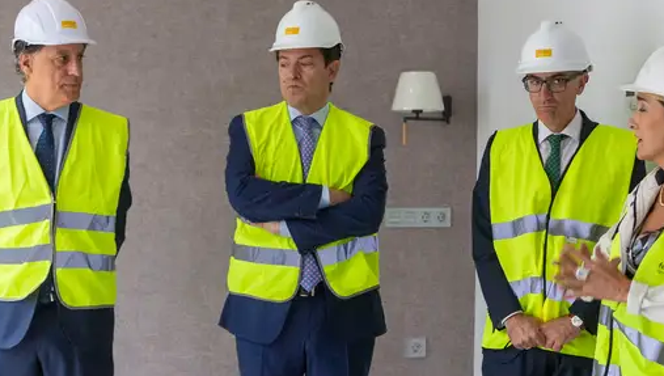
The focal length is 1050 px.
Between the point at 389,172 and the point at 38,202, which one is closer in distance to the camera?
the point at 38,202

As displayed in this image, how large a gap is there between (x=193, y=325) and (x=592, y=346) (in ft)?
6.37

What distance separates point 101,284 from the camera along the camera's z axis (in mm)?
3035

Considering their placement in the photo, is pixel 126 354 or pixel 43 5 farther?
pixel 126 354

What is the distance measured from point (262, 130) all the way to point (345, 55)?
149 centimetres

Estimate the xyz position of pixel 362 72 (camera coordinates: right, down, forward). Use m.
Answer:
(0.13, -0.50, 4.58)

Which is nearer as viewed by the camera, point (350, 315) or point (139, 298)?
point (350, 315)

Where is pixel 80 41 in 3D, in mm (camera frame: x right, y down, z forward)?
(-726, -423, 3013)

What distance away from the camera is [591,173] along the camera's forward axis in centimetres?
306

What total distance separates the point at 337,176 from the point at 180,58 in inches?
59.8

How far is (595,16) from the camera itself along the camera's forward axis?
3646 mm

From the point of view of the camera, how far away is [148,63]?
4.38 m

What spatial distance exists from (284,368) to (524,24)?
1853 mm

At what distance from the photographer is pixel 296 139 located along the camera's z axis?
10.4ft

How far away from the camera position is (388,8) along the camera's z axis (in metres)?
4.61

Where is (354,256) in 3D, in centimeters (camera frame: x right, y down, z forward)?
(7, 20, 313)

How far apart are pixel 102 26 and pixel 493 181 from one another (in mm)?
1955

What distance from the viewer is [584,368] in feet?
9.90

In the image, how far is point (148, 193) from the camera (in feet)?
14.4

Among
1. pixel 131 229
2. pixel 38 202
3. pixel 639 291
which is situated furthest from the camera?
pixel 131 229

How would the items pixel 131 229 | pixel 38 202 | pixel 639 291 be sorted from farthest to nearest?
1. pixel 131 229
2. pixel 38 202
3. pixel 639 291

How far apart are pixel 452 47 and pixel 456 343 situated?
1.31m

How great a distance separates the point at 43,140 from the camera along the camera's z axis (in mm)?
3014
